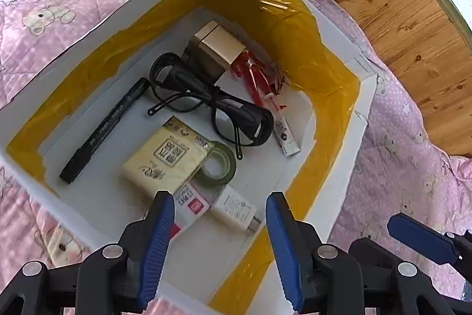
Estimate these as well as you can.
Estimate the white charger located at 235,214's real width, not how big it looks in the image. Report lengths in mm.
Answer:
32 millimeters
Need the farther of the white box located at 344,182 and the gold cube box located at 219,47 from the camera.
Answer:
the gold cube box
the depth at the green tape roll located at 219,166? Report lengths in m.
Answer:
0.293 meters
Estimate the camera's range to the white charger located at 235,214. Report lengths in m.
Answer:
0.266 meters
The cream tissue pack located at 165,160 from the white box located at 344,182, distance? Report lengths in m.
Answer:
0.154 meters
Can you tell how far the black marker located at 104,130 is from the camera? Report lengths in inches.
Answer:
10.0 inches
